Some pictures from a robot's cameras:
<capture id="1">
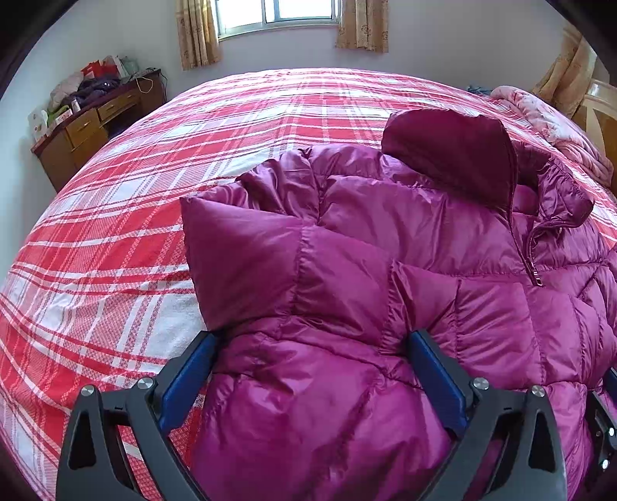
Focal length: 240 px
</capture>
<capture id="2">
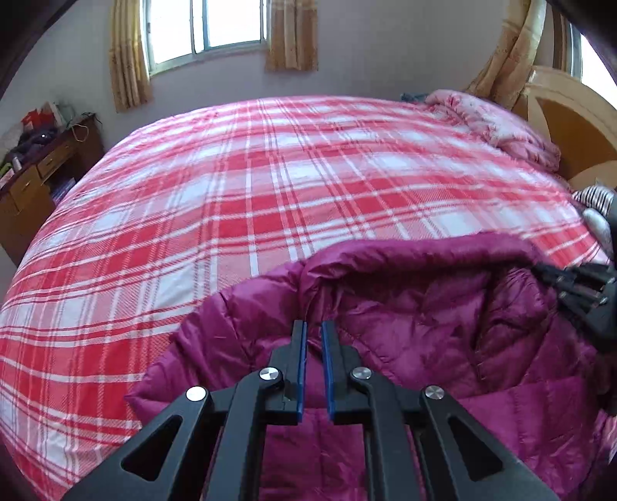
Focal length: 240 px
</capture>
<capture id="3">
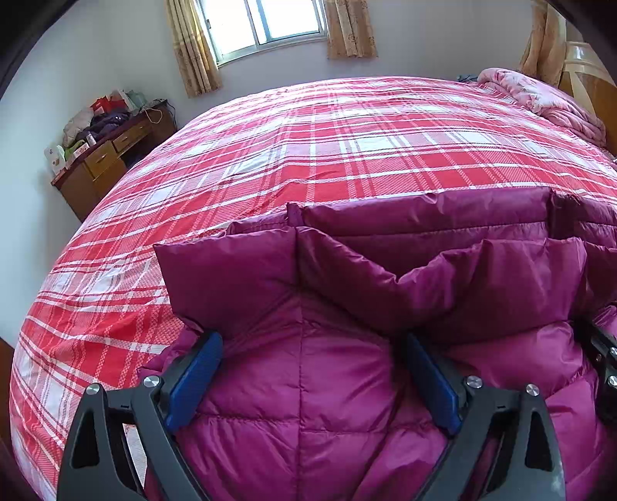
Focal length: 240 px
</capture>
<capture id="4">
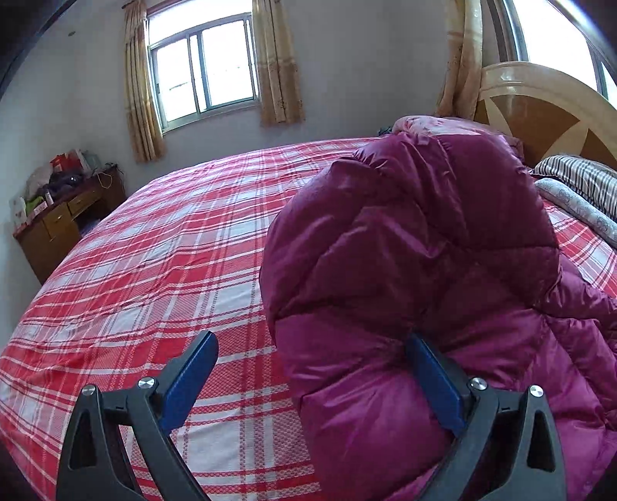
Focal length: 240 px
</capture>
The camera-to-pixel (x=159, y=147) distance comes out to 168.0 cm.
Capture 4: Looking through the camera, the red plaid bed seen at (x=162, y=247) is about 38.7 cm away.
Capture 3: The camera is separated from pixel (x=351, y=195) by 20.7 cm.
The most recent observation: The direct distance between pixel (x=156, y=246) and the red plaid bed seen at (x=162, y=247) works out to 2.7 cm.
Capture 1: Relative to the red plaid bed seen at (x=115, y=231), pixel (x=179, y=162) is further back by 7.0 cm.
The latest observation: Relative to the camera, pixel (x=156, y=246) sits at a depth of 39.8 cm.
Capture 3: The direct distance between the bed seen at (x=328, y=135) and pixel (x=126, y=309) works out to 34.9 cm.
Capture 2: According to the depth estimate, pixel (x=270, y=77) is 136.6 cm from the camera.
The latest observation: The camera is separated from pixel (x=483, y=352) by 8.8 cm.
